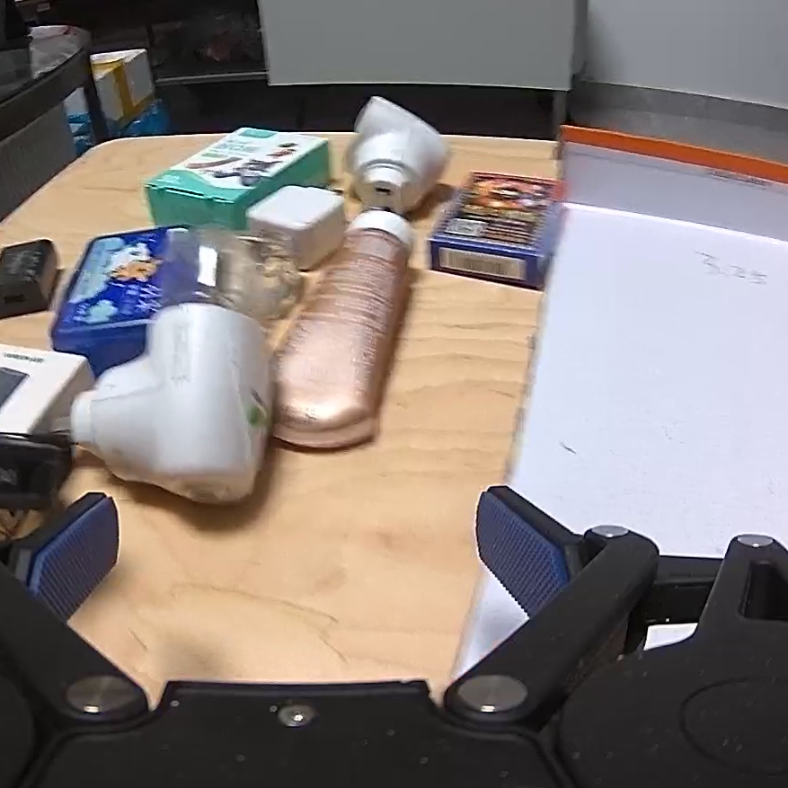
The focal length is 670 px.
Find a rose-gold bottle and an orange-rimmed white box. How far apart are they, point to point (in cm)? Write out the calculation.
Rose-gold bottle: at (329, 367), depth ≈ 25.2 cm
Orange-rimmed white box: at (764, 347), depth ≈ 24.1 cm
Difference in the image plane ≈ 19.2 cm
Depth difference = 25.2 − 24.1 = 1.1 cm
Distance = √(difference in the image plane² + depth difference²) = √(19.2² + 1.1²) = 19.2 cm
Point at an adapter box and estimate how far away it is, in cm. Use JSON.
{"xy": [214, 185], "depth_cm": 37.2}
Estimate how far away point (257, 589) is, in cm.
19.8
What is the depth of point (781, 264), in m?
0.285
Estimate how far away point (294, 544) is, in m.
0.210
